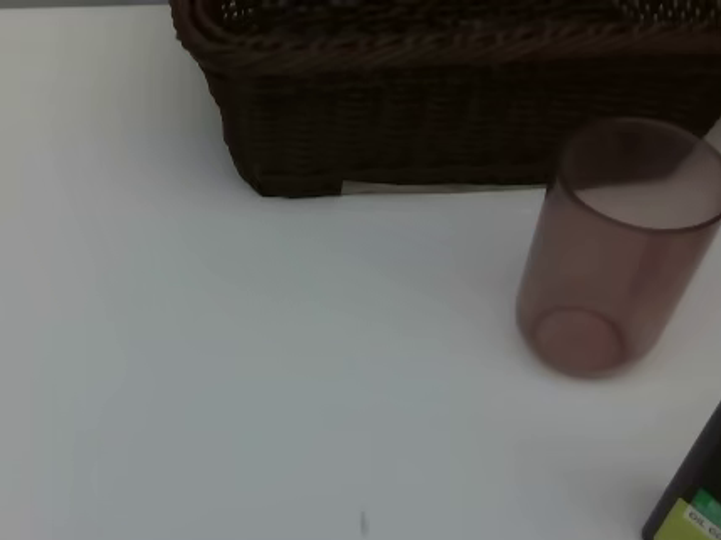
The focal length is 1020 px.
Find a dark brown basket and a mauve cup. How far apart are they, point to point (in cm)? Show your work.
Dark brown basket: at (452, 101), depth ≈ 50.4 cm
Mauve cup: at (621, 244), depth ≈ 41.0 cm
Gap across the image ≈ 9.6 cm
Depth gap = 50.4 - 41.0 = 9.4 cm
Straight-line distance = sqrt(gap across the image^2 + depth gap^2) = sqrt(9.6^2 + 9.4^2) = 13.4 cm
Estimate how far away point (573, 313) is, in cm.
45.2
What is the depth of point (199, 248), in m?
0.541
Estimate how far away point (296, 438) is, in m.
0.458
